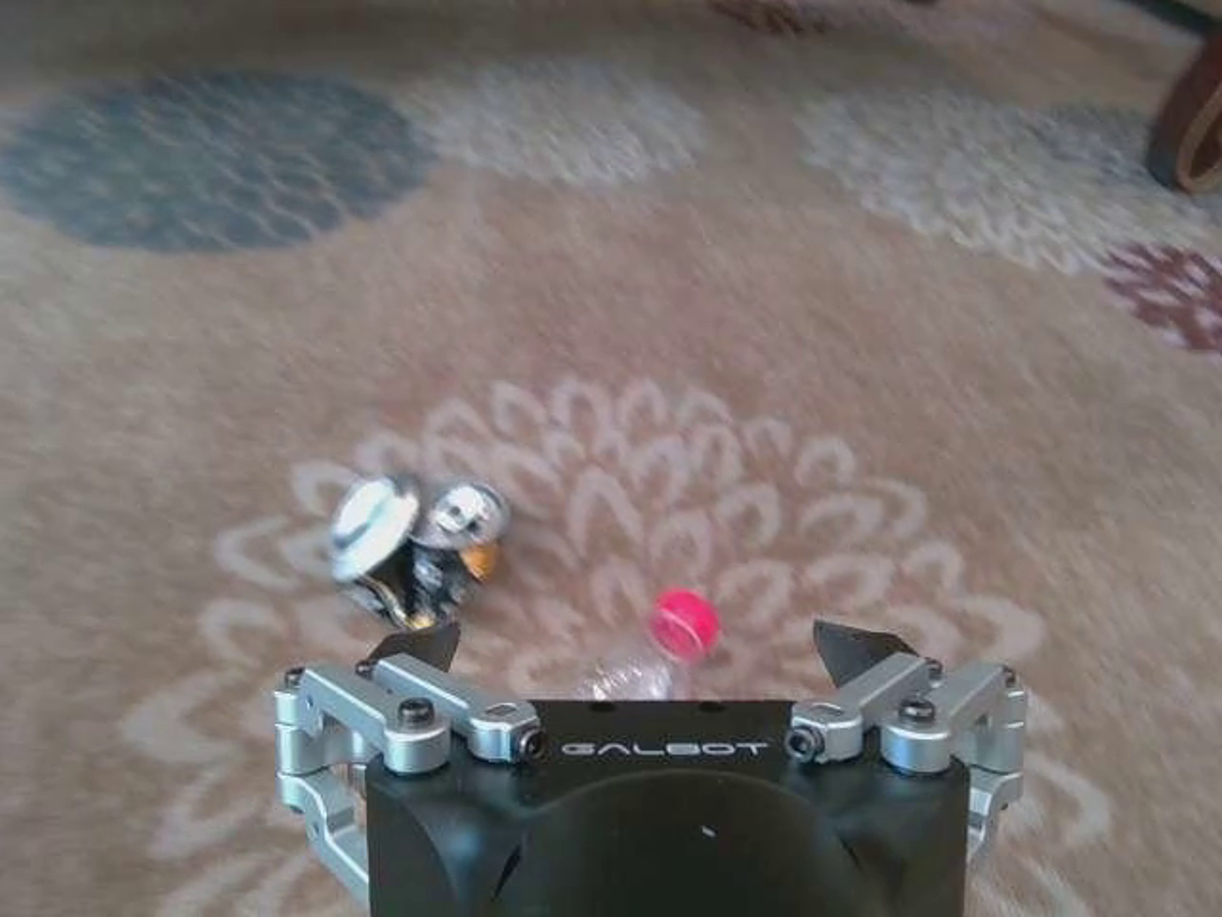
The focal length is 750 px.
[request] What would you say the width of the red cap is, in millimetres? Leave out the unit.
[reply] 32
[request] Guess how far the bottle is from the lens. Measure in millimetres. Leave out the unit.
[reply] 352
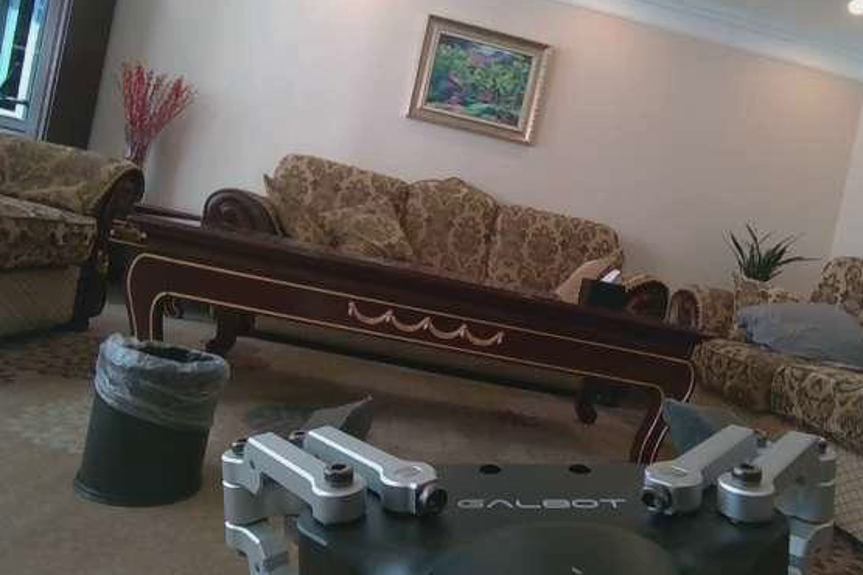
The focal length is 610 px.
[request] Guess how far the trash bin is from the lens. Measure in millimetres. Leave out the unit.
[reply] 1119
